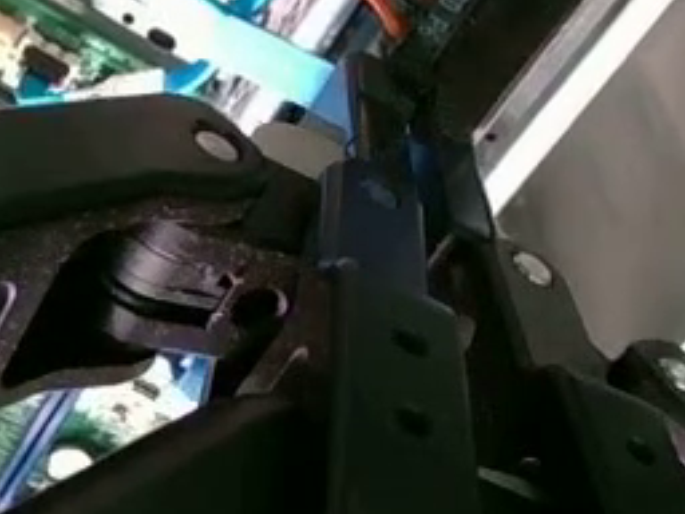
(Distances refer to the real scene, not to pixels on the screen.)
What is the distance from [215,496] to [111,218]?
0.031 m

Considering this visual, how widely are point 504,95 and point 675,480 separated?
8.3 centimetres

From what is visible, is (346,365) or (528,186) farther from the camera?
(528,186)

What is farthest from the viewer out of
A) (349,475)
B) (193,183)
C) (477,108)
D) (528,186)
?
(528,186)

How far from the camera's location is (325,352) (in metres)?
0.090

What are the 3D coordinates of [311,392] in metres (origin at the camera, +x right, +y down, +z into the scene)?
(-0.003, 0.011, 0.088)

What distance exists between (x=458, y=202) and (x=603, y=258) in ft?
0.446

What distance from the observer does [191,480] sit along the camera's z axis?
79 mm

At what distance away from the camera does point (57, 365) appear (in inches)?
4.29

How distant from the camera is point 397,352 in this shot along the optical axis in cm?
9.1

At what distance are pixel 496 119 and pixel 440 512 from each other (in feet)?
0.328

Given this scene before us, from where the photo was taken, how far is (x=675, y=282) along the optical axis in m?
0.225

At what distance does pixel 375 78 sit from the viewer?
14.9 centimetres

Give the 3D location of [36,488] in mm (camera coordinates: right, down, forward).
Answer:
(-117, 88, 407)

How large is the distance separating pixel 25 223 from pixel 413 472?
1.49 inches

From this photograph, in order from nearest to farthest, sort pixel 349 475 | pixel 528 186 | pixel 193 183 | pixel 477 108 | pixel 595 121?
pixel 349 475, pixel 193 183, pixel 477 108, pixel 595 121, pixel 528 186

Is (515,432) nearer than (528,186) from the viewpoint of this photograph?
Yes

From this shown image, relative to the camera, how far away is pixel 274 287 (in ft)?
0.376

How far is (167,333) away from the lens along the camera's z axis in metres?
0.114

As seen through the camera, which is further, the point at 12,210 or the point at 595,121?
the point at 595,121

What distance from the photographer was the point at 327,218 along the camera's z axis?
0.367 ft

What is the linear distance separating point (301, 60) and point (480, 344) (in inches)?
2.30

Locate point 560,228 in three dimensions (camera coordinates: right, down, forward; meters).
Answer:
(0.060, -0.008, 0.292)
